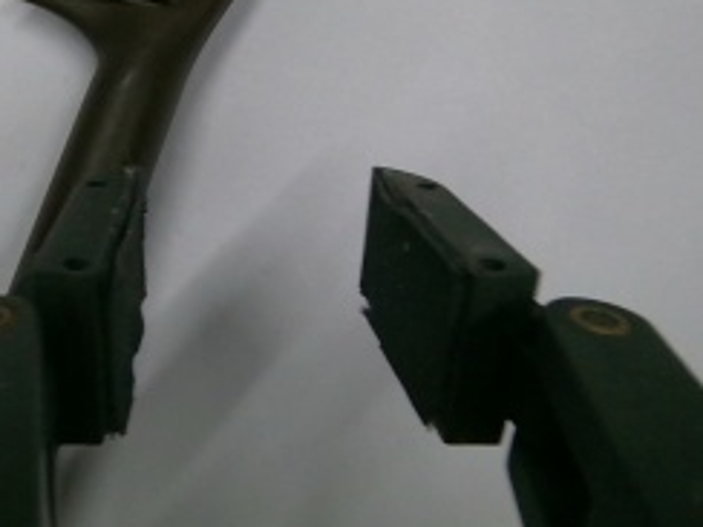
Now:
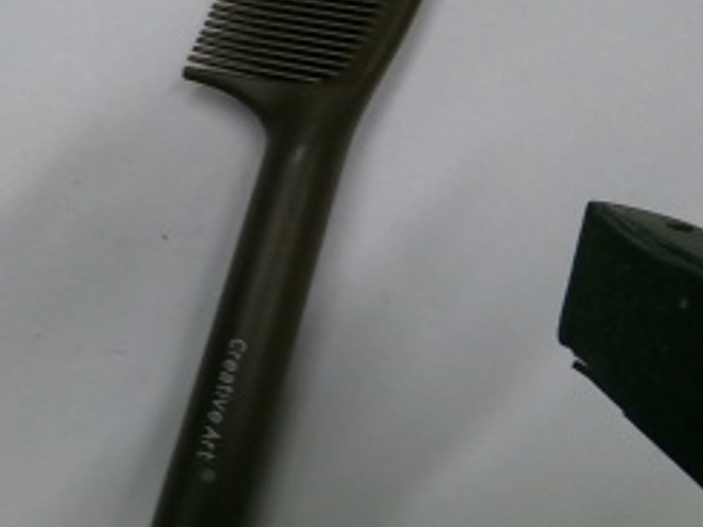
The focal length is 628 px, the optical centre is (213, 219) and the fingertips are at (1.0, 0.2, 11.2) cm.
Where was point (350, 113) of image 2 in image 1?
[188, 39]
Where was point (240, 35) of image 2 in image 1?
out of view
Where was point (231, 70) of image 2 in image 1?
out of view
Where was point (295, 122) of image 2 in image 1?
[127, 45]
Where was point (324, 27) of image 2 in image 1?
out of view
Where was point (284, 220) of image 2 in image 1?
[108, 150]
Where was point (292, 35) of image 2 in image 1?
out of view
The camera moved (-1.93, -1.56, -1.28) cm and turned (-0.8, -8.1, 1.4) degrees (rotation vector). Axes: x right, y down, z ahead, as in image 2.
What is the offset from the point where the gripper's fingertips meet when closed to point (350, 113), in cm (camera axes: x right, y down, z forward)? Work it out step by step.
In image 1: (188, 39)
Lens distortion: small
Without the rotation = (188, 39) rotated by (0.8, 8.1, -1.4) degrees = (273, 28)
Disparity in y = 28 - 113 = -85 px
Pixels from centre = 28 - 219 = -191 px
Depth = (focal length × move down - pixels from centre × move ahead) / disparity = (628 × (-1.56) - (-191) × (-1.28)) / (-85) = (-979.68 - 244.48) / (-85) = -1224.16 / (-85) = 14.4 cm
Right of the camera = (x - centre x) × depth / focal length = (350 - 213) × 14.4 / 628 = 3.1 cm
Down from the camera = (y - centre y) × depth / focal length = (113 - 219) × 14.4 / 628 = -2.4 cm
Offset = (right, down, depth) - fingertips = (3.1, -2.4, 14.4) - (1.0, 0.2, 11.2) = (2.1, -2.6, 3.2) cm
Between the fingers? no
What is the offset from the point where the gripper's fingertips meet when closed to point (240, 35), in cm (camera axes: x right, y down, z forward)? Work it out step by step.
In image 1: out of view, so can't triangulate
Depth by eye ≈ 15.6 cm
Right of the camera = (x - centre x) × depth / focal length = (240 - 213) × 15.6 / 628 = 0.7 cm
Down from the camera = (y - centre y) × depth / focal length = (35 - 219) × 15.6 / 628 = -4.6 cm
Offset = (right, down, depth) - fingertips = (0.7, -4.6, 15.6) - (1.0, 0.2, 11.2) = (-0.3, -4.8, 4.4) cm
Between the fingers? no
